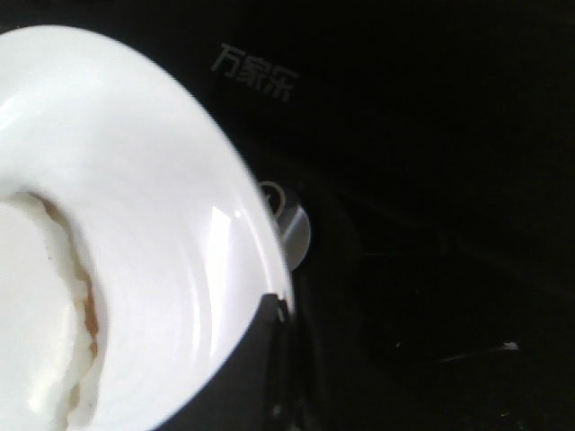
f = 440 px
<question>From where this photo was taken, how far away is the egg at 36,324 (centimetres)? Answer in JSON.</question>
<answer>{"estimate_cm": 15.6}</answer>
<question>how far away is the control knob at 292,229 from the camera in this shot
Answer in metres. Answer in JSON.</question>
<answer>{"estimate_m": 0.190}</answer>
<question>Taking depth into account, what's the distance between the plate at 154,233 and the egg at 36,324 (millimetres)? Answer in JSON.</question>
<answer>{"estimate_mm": 56}</answer>
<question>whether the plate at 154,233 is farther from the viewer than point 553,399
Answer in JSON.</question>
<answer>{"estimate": false}</answer>
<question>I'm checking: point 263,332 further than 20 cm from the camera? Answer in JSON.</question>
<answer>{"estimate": false}</answer>
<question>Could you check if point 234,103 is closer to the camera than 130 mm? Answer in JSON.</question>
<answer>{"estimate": false}</answer>
